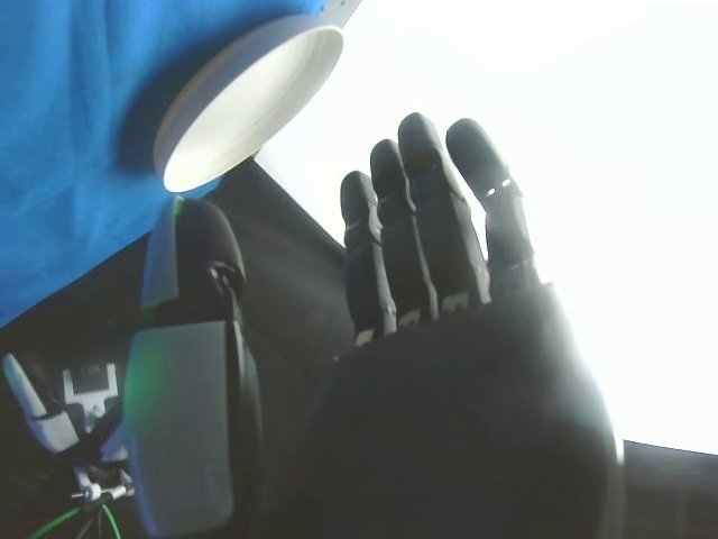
[INFO] camera depth of the surface at column 210, row 96: 22.9 centimetres
